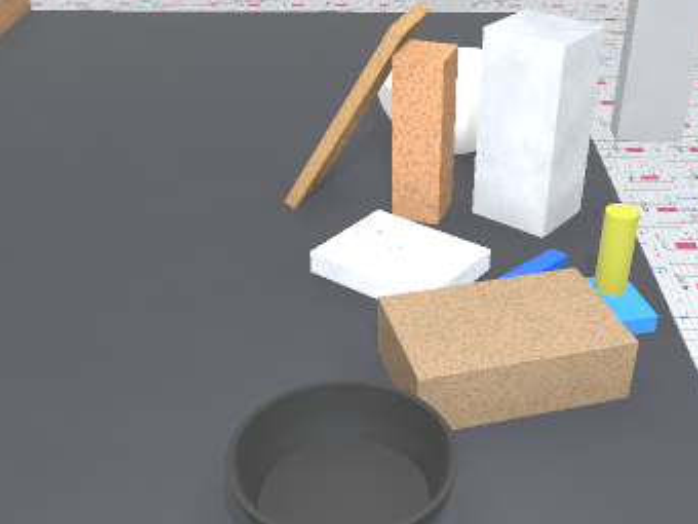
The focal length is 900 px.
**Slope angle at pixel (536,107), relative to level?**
roughly 90 deg

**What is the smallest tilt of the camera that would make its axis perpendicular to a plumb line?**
roughly 31 deg

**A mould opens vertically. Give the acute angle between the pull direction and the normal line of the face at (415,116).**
roughly 90 deg

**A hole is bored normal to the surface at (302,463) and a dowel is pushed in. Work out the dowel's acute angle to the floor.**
roughly 89 deg

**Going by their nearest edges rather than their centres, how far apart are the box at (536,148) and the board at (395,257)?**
roughly 0.072 meters

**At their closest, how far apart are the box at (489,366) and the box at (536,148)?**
roughly 0.124 meters

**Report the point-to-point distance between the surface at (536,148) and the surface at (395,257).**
roughly 0.150 meters

